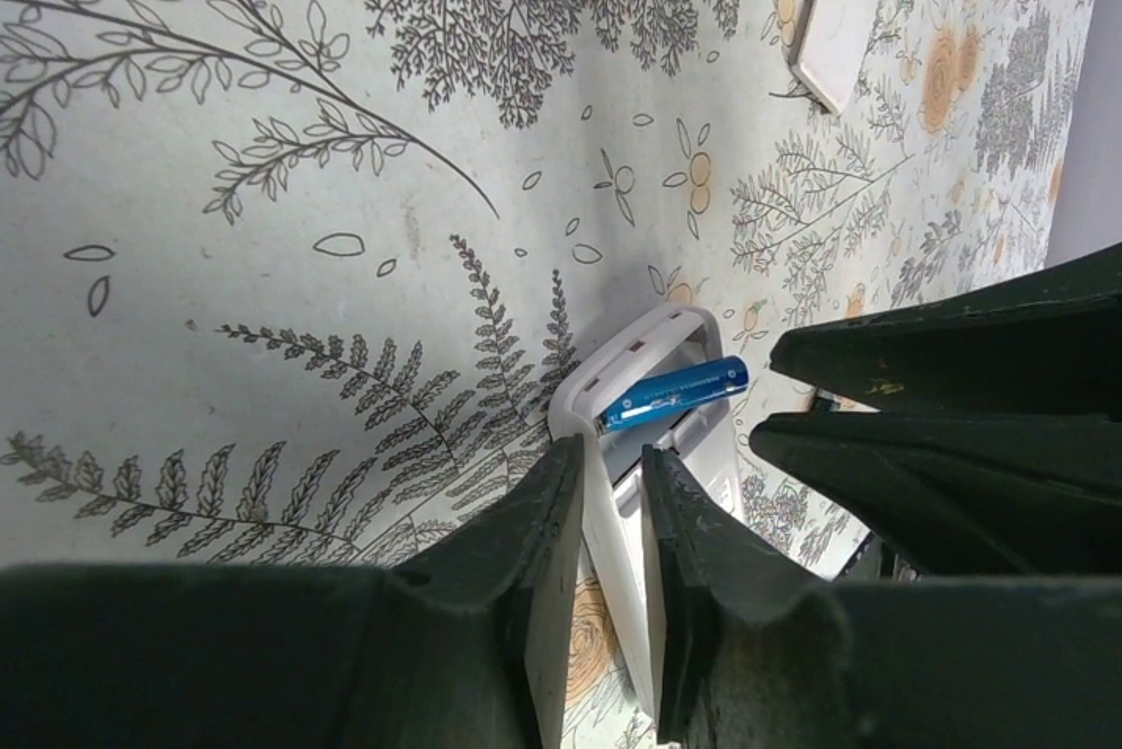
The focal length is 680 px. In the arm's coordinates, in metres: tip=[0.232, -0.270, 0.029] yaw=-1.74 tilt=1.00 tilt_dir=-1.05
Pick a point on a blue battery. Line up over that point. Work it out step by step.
Blue battery: pixel (675, 391)
Spot straight below the gripper: (594, 456)
Error right in the picture ≈ 0.023 m
Error up in the picture ≈ 0.011 m
Picture right, in the arm's axes = (cos(yaw), sin(yaw)) = (cos(-1.74), sin(-1.74)) = (-0.168, -0.986)
Picture up, in the arm's axes = (-sin(yaw), cos(yaw)) = (0.986, -0.168)
Move = error right * picture right + error up * picture up = 0.023 * (-0.168, -0.986) + 0.011 * (0.986, -0.168) = (0.007, -0.025) m
Target = tip + move = (0.232, -0.270) + (0.007, -0.025) = (0.239, -0.295) m
Length of the move = sqrt(0.007^2 + (-0.025)^2) = 0.026 m
Lined up before moving (within 0.02 m)? 0.026 >= 0.02, so no
